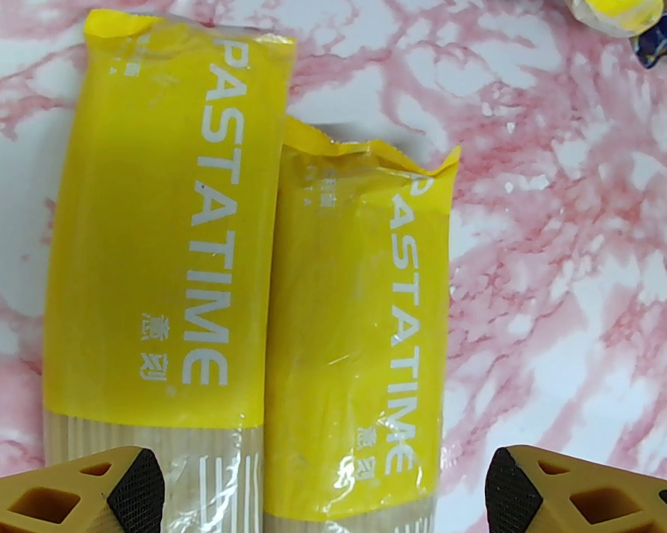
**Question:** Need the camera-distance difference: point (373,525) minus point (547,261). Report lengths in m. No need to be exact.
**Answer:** -0.09 m

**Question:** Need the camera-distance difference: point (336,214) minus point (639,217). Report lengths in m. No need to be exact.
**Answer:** -0.13 m

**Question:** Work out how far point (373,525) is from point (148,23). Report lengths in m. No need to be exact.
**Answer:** 0.22 m

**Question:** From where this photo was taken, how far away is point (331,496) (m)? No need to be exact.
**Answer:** 0.18 m

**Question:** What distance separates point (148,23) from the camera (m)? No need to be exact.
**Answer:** 0.17 m

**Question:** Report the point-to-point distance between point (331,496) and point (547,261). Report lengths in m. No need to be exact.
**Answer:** 0.18 m

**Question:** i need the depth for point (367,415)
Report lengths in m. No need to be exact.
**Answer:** 0.19 m

